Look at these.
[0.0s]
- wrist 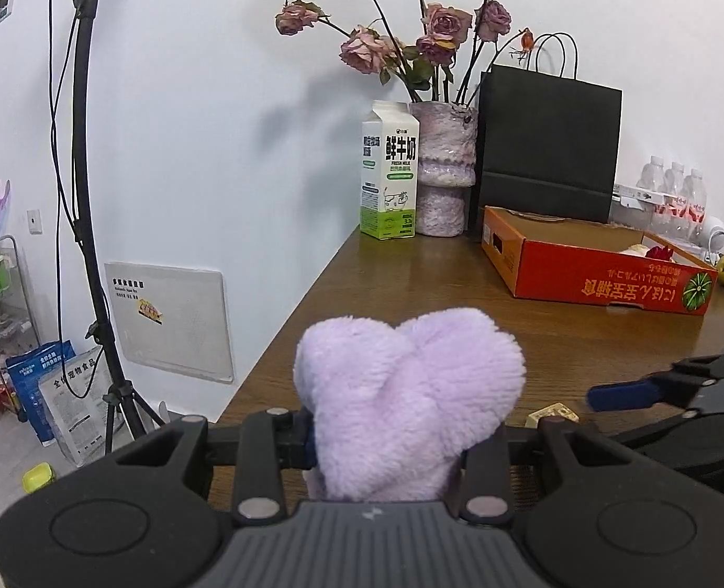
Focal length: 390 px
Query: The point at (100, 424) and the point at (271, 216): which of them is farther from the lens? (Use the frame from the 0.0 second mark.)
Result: The point at (100, 424)
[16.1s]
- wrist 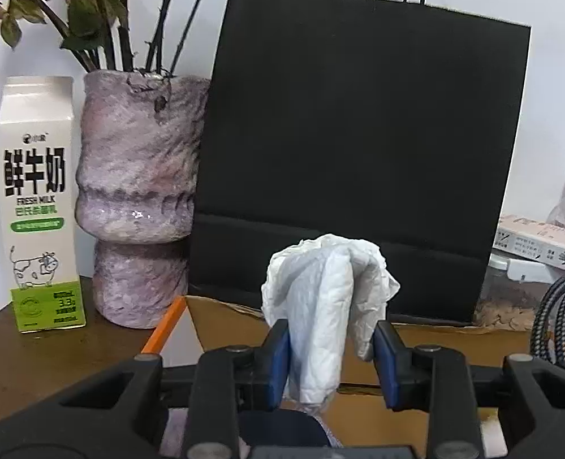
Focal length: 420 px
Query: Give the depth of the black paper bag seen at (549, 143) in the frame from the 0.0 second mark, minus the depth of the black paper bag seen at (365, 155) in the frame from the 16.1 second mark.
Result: 26.6 centimetres
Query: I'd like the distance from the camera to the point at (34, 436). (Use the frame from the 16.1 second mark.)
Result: 5.9 centimetres
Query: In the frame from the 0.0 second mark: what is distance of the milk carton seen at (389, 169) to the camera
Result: 60.3 centimetres
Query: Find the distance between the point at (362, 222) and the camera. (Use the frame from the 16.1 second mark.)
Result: 33.5 centimetres
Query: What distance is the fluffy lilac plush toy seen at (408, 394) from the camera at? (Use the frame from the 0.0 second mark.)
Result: 8.1 centimetres
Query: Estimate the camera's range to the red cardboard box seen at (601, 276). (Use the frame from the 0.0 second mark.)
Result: 40.3 centimetres
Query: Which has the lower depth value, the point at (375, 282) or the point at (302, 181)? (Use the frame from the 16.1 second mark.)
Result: The point at (375, 282)
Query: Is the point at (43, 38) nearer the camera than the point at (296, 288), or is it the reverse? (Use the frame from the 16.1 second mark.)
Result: The point at (296, 288)
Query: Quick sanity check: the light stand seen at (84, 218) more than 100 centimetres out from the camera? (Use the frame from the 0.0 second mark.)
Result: No
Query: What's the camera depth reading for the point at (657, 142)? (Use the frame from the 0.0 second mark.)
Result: 62.3 centimetres
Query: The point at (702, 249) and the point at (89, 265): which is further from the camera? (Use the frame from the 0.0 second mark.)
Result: The point at (702, 249)
